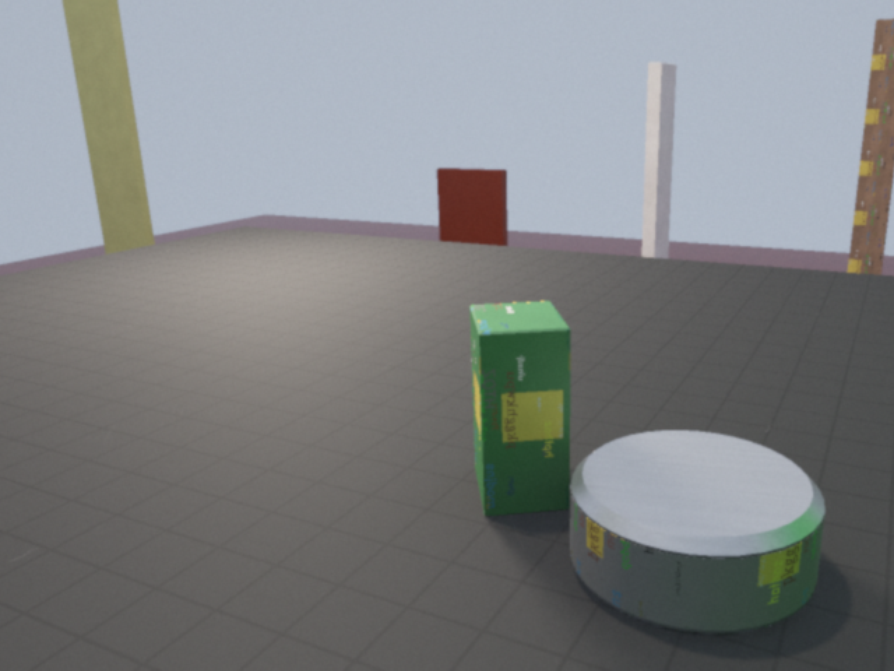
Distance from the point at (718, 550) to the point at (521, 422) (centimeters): 9.7
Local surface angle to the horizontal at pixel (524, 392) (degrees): 90
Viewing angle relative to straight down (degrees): 73
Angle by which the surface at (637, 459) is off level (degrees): 0
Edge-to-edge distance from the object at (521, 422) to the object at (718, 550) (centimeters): 1.3
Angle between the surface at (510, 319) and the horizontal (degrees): 0
